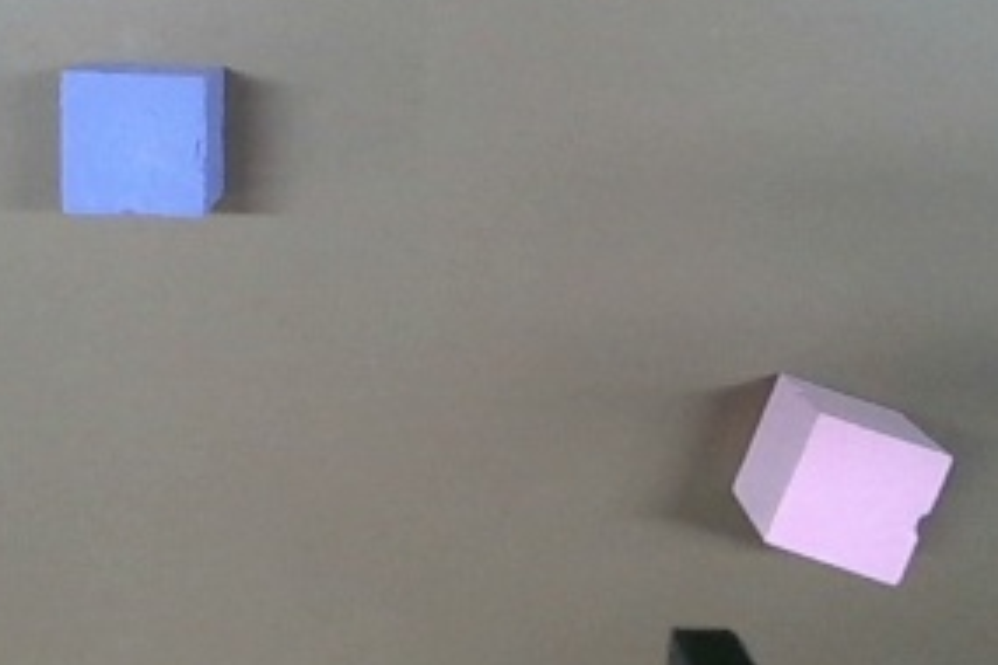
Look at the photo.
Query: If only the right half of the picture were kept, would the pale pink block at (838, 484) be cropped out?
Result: no
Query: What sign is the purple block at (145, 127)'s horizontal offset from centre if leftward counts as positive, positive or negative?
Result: positive
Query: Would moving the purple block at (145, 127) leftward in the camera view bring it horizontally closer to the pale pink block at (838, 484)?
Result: no
